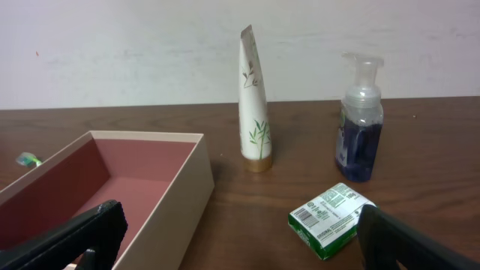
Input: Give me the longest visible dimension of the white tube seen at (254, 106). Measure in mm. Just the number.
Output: 209
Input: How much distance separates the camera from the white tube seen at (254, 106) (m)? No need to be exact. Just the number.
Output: 0.33
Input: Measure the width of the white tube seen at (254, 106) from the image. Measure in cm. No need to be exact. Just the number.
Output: 4
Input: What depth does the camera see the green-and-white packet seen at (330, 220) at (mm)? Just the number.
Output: 259
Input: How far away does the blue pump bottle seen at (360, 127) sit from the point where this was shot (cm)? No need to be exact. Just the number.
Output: 30
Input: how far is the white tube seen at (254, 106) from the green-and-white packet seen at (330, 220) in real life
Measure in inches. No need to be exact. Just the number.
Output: 7
